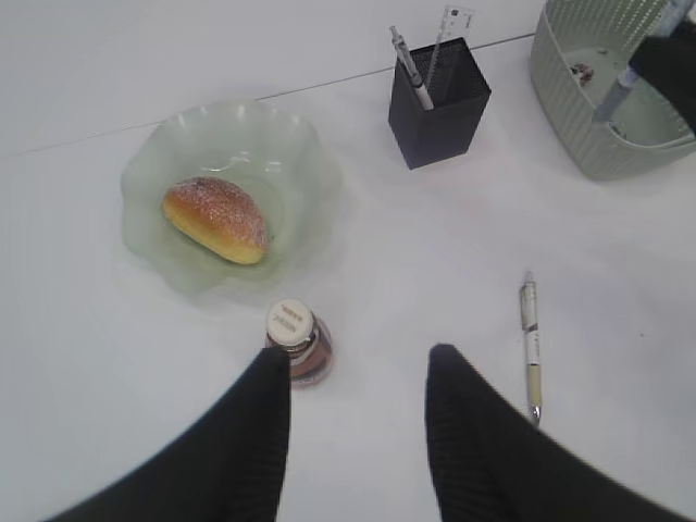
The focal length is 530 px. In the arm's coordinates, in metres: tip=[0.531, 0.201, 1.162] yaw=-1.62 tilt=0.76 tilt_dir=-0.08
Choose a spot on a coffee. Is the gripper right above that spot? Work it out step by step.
Coffee: at (295, 340)
Spot straight below the gripper: (339, 445)
Offset right in the image ≈ -0.033 m
Offset up in the image ≈ 0.061 m
Image right, in the arm's axes = (cos(yaw), sin(yaw)) = (cos(-1.62), sin(-1.62)) = (-0.049, -0.999)
Image up, in the arm's axes = (-sin(yaw), cos(yaw)) = (0.999, -0.049)
Move = offset right × image right + offset up × image up = -0.033 × (-0.049, -0.999) + 0.061 × (0.999, -0.049) = (0.063, 0.030) m
New position = tip + move = (0.531, 0.201) + (0.063, 0.030) = (0.594, 0.231) m
Length of the move = √(0.063² + 0.030²) = 0.070 m
Lined up (within 0.02 m)? 0.070 ≥ 0.02, so no
